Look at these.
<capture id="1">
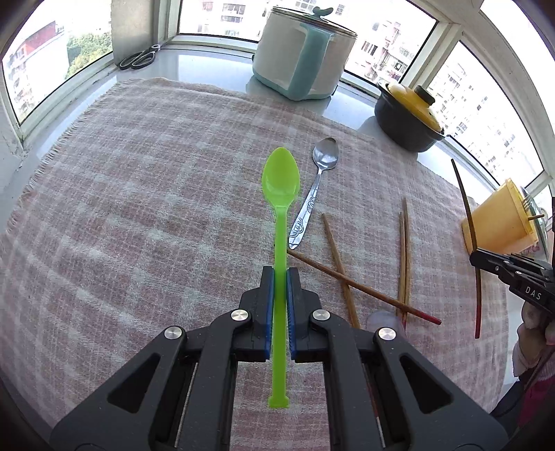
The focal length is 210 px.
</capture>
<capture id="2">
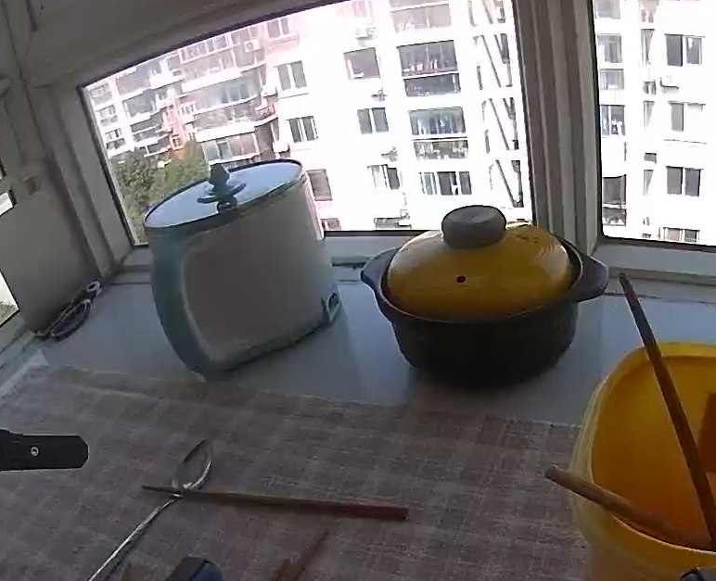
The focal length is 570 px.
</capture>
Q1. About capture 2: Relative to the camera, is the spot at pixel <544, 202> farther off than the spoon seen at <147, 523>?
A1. yep

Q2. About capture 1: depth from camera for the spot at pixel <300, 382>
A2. The camera's distance to the spot at pixel <300, 382> comes out to 13.5 cm.

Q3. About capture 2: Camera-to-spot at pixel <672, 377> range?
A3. As far as I can tell, the spot at pixel <672, 377> is 21.7 cm from the camera.

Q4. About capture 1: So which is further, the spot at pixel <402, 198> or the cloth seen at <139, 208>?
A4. From the camera's viewpoint, the farther of the spot at pixel <402, 198> and the cloth seen at <139, 208> is the spot at pixel <402, 198>.

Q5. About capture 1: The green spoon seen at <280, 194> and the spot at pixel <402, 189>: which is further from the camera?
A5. In terms of distance to the camera, between the green spoon seen at <280, 194> and the spot at pixel <402, 189> the larger belongs to the spot at pixel <402, 189>.

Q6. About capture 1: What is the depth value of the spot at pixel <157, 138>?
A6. From where the picture was taken, the spot at pixel <157, 138> is about 21.4 cm away.

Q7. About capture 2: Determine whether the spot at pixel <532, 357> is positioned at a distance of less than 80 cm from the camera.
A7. yep

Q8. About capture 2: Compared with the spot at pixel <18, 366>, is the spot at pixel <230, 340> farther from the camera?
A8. nope

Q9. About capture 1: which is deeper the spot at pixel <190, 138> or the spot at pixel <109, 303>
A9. Between the spot at pixel <190, 138> and the spot at pixel <109, 303>, the object deeper in the scene is the spot at pixel <190, 138>.

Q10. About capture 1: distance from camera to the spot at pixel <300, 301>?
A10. The camera sees the spot at pixel <300, 301> at a depth of 8.7 cm.

